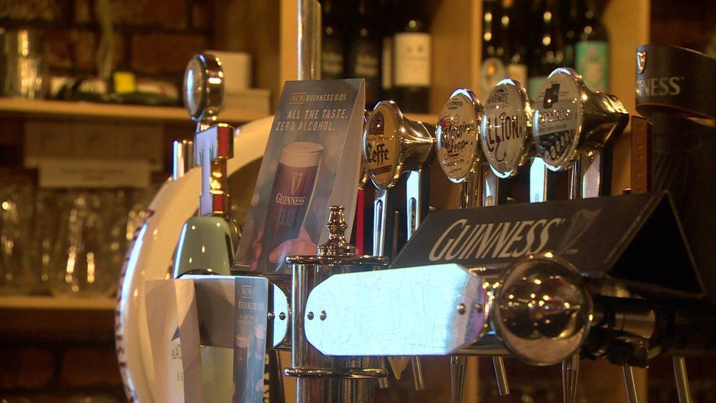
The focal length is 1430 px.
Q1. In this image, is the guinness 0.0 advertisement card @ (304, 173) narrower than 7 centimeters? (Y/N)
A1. N

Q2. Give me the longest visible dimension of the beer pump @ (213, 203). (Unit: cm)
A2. Roughly 39 centimeters.

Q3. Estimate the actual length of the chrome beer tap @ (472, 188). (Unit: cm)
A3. About 27 centimeters, I think.

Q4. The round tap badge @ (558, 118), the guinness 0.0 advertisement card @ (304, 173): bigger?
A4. The guinness 0.0 advertisement card is the bigger object.

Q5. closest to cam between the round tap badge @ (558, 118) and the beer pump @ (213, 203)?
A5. It's the round tap badge.

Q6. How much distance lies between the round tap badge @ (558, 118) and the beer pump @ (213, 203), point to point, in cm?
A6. 57 centimeters

